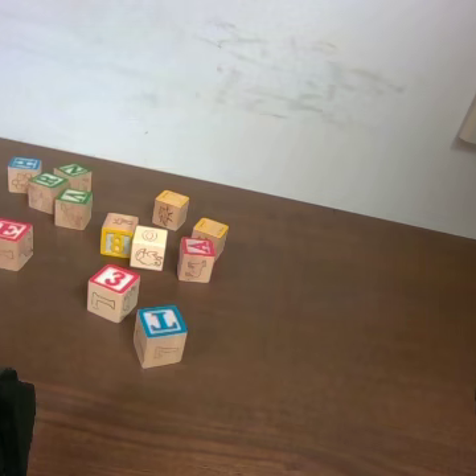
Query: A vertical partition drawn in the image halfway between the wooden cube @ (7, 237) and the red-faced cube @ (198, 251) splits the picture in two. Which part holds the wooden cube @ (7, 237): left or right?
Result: left
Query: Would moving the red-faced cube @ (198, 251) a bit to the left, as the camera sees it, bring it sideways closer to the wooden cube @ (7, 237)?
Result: yes
